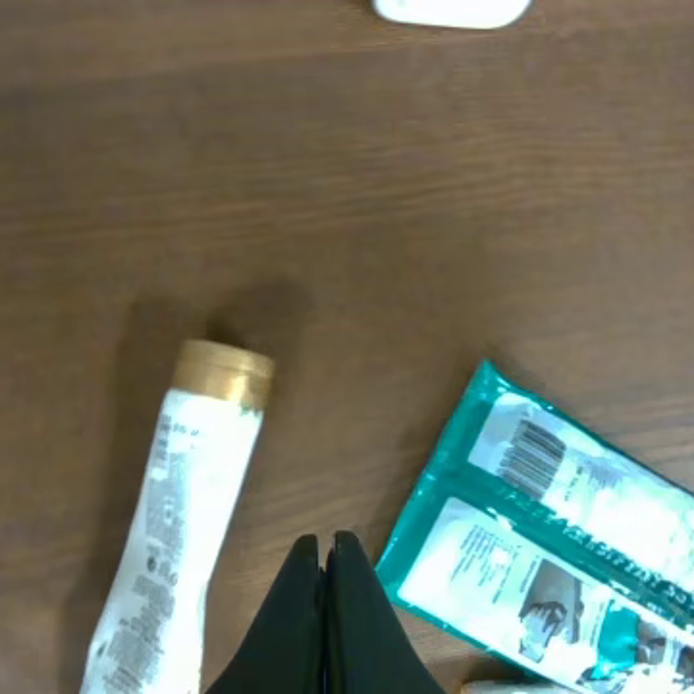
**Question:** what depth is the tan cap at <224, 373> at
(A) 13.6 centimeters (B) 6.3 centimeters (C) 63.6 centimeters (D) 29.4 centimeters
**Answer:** D

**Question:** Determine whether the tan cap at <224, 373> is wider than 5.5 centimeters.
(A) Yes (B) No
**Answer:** B

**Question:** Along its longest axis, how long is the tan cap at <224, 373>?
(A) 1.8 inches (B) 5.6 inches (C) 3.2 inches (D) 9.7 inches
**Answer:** A

